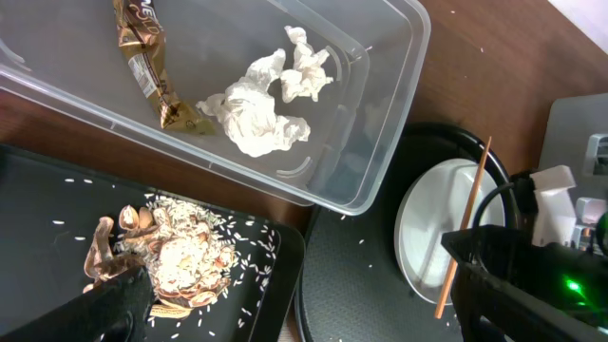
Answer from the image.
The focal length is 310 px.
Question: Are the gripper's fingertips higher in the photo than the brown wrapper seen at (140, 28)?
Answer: no

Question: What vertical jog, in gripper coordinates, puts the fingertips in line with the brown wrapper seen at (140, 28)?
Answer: up 67 millimetres

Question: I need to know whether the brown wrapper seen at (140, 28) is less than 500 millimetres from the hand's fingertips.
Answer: yes

